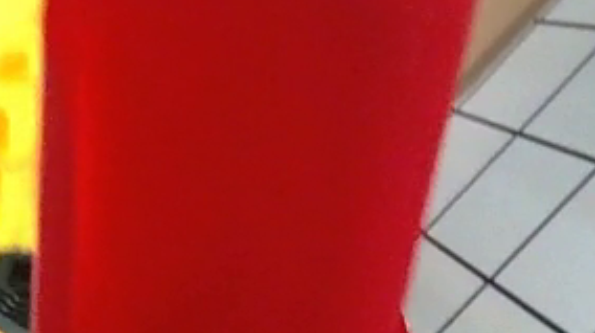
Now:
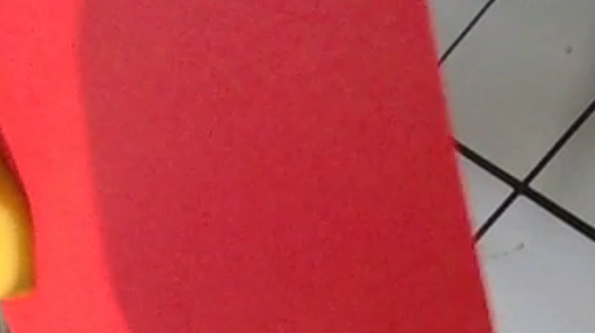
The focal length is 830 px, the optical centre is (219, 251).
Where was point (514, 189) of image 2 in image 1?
out of view
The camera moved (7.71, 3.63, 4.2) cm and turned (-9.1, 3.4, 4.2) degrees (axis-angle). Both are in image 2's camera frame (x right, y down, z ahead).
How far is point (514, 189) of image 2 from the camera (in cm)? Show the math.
Same point in image 1: out of view, so can't triangulate
Estimated depth ≈ 31.6 cm
